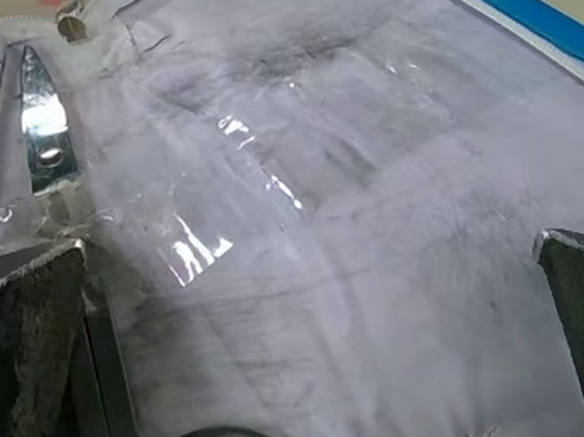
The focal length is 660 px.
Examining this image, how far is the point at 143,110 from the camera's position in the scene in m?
0.130

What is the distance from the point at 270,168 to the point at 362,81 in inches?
1.18

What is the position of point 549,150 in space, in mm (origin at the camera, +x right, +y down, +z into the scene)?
(45, -12, 119)

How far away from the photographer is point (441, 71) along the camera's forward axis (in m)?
0.134

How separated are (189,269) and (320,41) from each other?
6.2 centimetres

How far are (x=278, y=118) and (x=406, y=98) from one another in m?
0.025

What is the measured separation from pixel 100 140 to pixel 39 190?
0.058ft

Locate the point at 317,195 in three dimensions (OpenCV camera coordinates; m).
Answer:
(0.004, -0.004, 0.114)

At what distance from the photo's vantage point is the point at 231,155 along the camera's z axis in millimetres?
120

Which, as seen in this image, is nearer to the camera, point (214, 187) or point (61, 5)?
point (214, 187)

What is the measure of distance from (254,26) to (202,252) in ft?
0.197

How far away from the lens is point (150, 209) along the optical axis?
4.48 inches

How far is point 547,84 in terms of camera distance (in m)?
0.128

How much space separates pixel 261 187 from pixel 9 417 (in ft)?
0.197

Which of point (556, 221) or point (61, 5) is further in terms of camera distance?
point (61, 5)

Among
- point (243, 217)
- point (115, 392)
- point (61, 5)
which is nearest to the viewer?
point (115, 392)

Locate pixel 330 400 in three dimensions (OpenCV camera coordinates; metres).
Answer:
(0.005, 0.026, 0.093)

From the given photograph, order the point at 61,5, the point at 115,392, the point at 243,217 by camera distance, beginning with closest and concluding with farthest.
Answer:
the point at 115,392 < the point at 243,217 < the point at 61,5

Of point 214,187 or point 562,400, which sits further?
point 214,187

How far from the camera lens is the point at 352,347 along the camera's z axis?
98 millimetres

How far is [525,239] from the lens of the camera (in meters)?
0.108

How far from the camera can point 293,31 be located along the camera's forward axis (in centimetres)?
14.3

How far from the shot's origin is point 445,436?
0.297 ft
